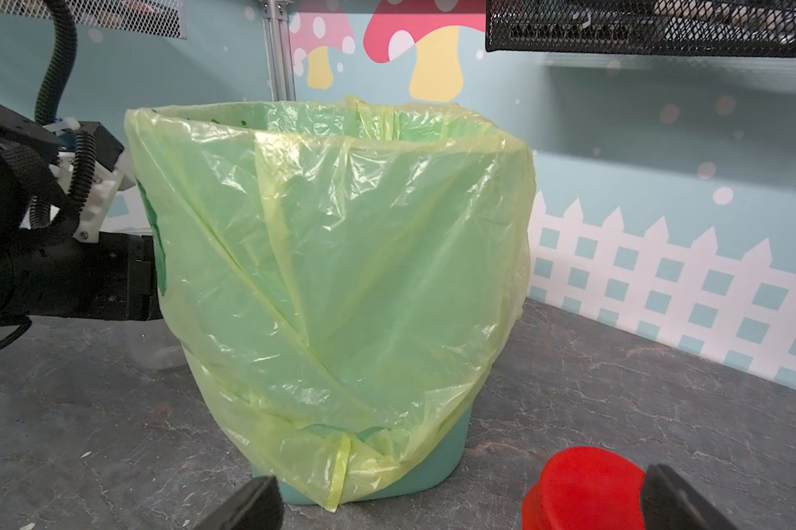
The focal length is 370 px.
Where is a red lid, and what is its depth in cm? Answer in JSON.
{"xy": [585, 525], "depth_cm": 16.3}
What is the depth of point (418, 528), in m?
0.288
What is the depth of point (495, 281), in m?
0.207
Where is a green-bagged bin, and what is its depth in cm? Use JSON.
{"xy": [334, 274], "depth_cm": 17.6}
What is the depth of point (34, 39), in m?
0.476
